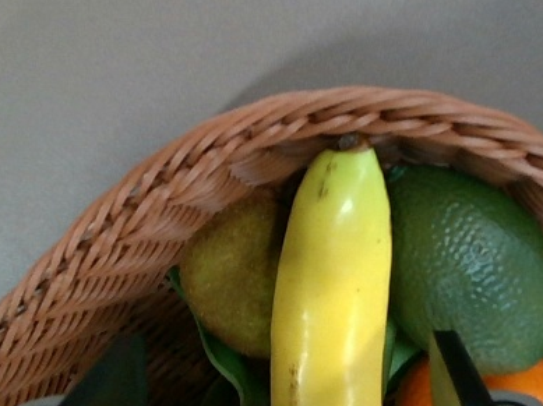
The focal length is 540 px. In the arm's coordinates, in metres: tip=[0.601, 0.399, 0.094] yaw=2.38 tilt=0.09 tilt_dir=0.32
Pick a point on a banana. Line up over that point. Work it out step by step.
Banana: at (335, 314)
Spot straight below the gripper: (290, 331)
Gap right in the image: about 0.015 m
Gap up in the image: about 0.006 m
Image right, in the arm's axes = (cos(yaw), sin(yaw)) = (cos(2.38), sin(2.38)) = (-0.724, 0.690)
Image up, in the arm's axes = (-sin(yaw), cos(yaw)) = (-0.690, -0.724)
Move = gap right * image right + gap up * image up = 0.015 * (-0.724, 0.690) + 0.006 * (-0.690, -0.724) = (-0.015, 0.006) m
Target = tip + move = (0.601, 0.399) + (-0.015, 0.006) = (0.586, 0.405) m
Distance to move = sqrt((-0.015)^2 + 0.006^2) = 0.016 m
Lined up before the move (within 0.02 m)? 0.016 < 0.02, so yes
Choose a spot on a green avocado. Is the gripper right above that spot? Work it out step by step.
Green avocado: at (473, 261)
Spot straight below the gripper: (290, 331)
Gap right in the image: about 0.062 m
Gap up in the image: about 0.016 m
Image right, in the arm's axes = (cos(yaw), sin(yaw)) = (cos(2.38), sin(2.38)) = (-0.724, 0.690)
Image up, in the arm's axes = (-sin(yaw), cos(yaw)) = (-0.690, -0.724)
Move = gap right * image right + gap up * image up = 0.062 * (-0.724, 0.690) + 0.016 * (-0.690, -0.724) = (-0.056, 0.031) m
Target = tip + move = (0.601, 0.399) + (-0.056, 0.031) = (0.545, 0.430) m
Distance to move = sqrt((-0.056)^2 + 0.031^2) = 0.064 m
Lined up (within 0.02 m)? 0.064 >= 0.02, so no
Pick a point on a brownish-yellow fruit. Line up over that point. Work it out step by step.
Brownish-yellow fruit: at (231, 275)
Spot straight below the gripper: (290, 331)
Gap right in the image: about -0.025 m
Gap up in the image: about 0.006 m
Image right, in the arm's axes = (cos(yaw), sin(yaw)) = (cos(2.38), sin(2.38)) = (-0.724, 0.690)
Image up, in the arm's axes = (-sin(yaw), cos(yaw)) = (-0.690, -0.724)
Move = gap right * image right + gap up * image up = -0.025 * (-0.724, 0.690) + 0.006 * (-0.690, -0.724) = (0.014, -0.022) m
Target = tip + move = (0.601, 0.399) + (0.014, -0.022) = (0.615, 0.377) m
Distance to move = sqrt(0.014^2 + (-0.022)^2) = 0.026 m
Lined up before the move (within 0.02 m)? 0.026 >= 0.02, so no
